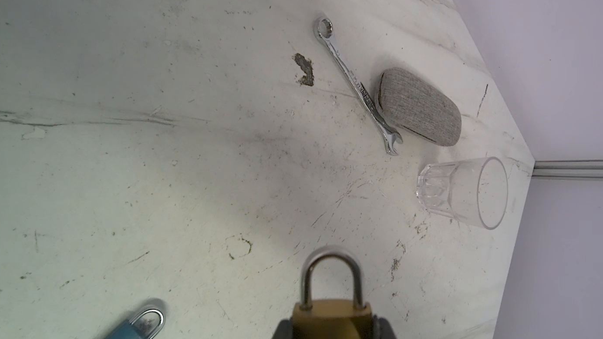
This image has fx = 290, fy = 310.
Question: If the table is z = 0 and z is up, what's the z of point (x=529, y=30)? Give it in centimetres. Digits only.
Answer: 7.4

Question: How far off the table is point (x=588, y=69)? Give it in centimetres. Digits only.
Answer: 13.0

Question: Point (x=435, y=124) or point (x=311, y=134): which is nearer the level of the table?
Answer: point (x=311, y=134)

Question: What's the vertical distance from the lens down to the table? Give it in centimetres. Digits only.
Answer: 25.1

